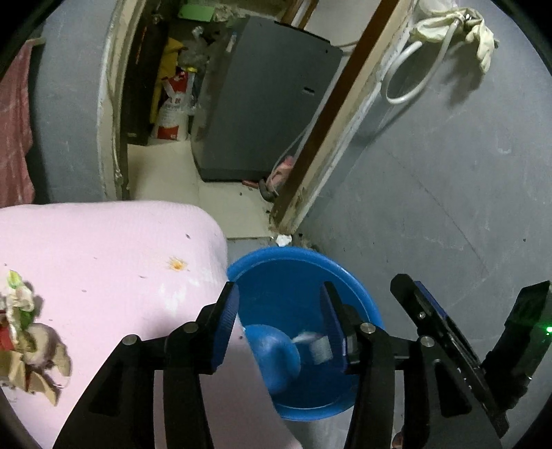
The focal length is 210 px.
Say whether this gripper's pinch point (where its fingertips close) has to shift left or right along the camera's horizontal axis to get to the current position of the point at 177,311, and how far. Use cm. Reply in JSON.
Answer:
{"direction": "left", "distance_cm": 7.2}

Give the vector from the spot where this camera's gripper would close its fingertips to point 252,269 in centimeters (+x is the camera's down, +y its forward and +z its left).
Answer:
(2.1, 18.3, 3.6)

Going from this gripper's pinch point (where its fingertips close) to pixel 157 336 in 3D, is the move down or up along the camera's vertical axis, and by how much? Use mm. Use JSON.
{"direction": "down", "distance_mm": 36}

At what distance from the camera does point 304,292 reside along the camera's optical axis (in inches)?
15.19

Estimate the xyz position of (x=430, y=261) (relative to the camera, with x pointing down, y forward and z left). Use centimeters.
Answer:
(8.5, 49.6, -44.7)

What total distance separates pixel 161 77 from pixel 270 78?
0.768 metres

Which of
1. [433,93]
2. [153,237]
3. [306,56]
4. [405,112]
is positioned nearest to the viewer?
[153,237]

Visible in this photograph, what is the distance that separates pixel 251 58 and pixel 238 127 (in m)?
0.329

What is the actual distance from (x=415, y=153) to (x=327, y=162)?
0.318 meters

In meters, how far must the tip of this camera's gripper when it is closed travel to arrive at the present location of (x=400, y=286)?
0.092

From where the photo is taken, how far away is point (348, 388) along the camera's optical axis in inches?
8.96

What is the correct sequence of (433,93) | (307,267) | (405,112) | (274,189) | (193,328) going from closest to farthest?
(193,328) < (307,267) < (433,93) < (405,112) < (274,189)

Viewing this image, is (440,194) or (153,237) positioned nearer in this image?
(153,237)

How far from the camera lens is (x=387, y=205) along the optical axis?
2.072ft

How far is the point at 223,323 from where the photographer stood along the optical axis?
86mm

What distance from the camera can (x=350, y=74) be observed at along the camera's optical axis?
534mm

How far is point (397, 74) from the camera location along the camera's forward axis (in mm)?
458

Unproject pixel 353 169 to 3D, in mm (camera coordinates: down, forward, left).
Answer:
(-244, 752, -293)

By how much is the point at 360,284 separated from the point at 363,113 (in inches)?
21.94

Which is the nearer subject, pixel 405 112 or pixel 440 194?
pixel 440 194

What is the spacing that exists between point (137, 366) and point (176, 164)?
1.217m

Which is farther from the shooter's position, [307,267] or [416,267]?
[416,267]

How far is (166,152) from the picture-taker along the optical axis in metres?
1.104

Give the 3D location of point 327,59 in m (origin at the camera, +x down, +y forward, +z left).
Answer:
(-0.797, 0.714, -0.233)

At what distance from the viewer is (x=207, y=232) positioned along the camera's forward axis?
203mm

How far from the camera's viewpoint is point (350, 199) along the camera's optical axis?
77.6cm

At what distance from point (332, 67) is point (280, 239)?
86.9 cm
